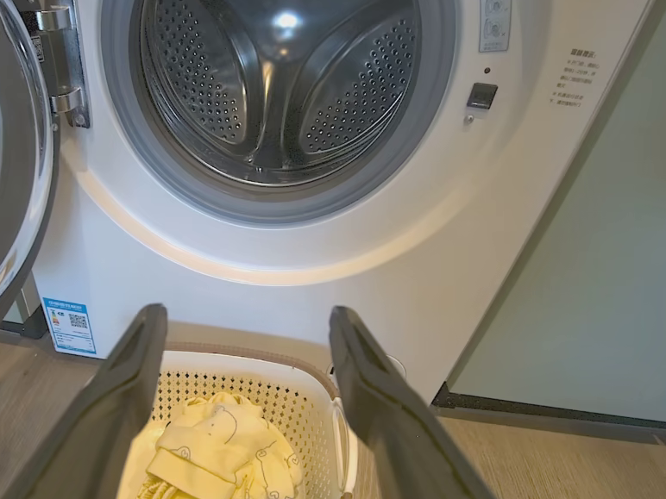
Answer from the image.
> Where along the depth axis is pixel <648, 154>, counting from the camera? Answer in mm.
448 millimeters.
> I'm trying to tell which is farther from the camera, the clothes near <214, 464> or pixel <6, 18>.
The clothes near <214, 464>.
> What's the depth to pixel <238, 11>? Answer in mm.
425 millimeters.
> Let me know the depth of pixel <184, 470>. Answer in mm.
443 millimeters.
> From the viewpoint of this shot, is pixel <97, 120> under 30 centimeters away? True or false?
False.
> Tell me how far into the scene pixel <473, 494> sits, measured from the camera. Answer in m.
0.060 meters.
